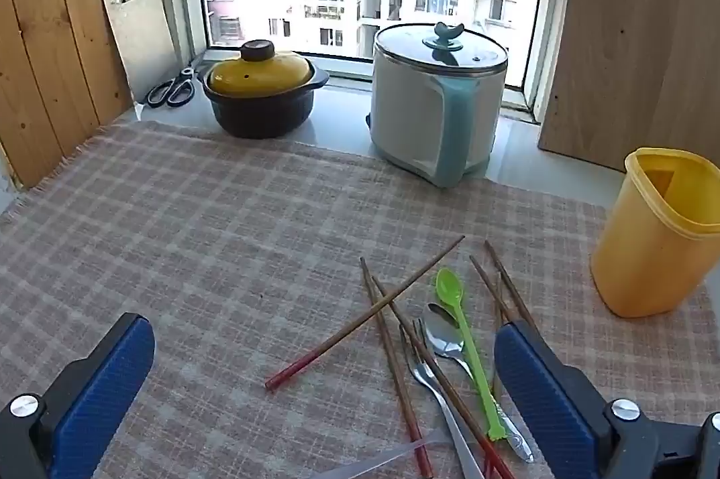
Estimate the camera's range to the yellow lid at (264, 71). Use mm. about 539 mm
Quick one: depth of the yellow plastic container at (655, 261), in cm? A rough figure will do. about 27 cm
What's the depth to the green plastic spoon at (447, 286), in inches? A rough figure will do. about 15 in
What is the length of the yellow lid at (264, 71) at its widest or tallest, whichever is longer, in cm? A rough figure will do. about 14 cm
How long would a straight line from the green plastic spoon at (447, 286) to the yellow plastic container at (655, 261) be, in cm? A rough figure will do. about 20 cm
